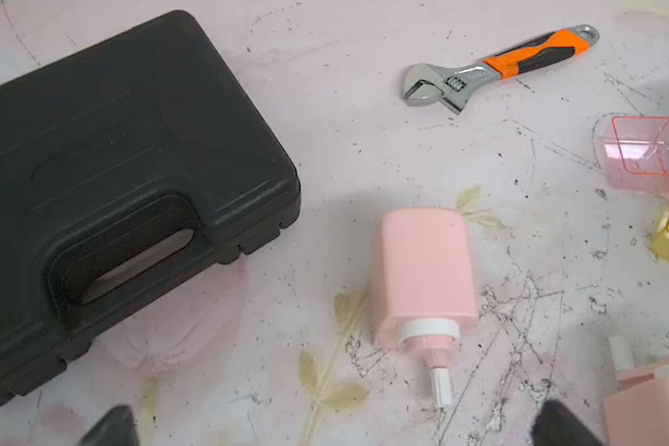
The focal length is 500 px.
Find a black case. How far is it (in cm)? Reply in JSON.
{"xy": [122, 149], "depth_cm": 33.2}
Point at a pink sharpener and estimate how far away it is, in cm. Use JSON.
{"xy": [427, 300], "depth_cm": 27.0}
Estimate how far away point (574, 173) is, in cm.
40.4
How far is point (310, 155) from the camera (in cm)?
40.9
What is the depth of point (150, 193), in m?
0.32
